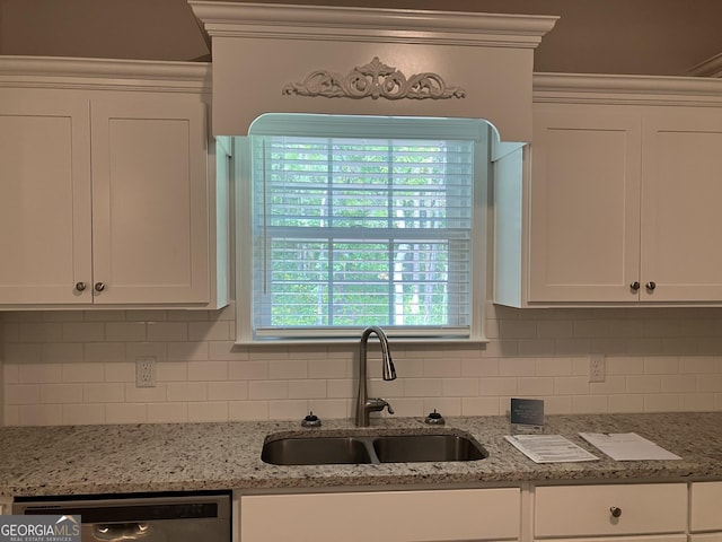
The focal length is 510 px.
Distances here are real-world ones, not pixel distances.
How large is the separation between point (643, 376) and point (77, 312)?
249cm

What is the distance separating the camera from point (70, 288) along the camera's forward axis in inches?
71.8

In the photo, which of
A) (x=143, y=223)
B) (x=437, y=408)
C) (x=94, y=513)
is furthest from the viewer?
(x=437, y=408)

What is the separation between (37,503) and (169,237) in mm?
918

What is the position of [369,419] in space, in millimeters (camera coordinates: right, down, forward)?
(35, 622, 2154)

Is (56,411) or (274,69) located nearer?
(274,69)

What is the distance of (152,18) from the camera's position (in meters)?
2.18

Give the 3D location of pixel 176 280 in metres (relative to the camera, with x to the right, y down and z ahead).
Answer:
(-0.67, 0.03, 1.86)

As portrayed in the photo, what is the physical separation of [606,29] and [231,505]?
2.51 meters

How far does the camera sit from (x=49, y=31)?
2146mm

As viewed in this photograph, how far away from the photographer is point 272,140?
7.32 feet

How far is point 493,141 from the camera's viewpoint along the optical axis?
2.27 meters

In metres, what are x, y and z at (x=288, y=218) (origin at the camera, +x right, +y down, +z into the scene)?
(-0.32, -0.23, 2.25)

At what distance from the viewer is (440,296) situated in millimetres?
2334

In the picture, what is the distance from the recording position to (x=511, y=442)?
1918 mm

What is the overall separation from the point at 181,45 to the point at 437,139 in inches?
45.8

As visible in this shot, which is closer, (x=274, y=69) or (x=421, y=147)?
(x=274, y=69)

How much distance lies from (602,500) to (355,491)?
2.69 ft

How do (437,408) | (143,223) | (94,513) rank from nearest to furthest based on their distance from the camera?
(94,513)
(143,223)
(437,408)

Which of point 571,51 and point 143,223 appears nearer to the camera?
point 143,223

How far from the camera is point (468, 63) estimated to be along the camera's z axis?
1.83 meters

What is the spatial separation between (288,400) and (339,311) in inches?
17.3

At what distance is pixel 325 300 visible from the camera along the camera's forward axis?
227 cm
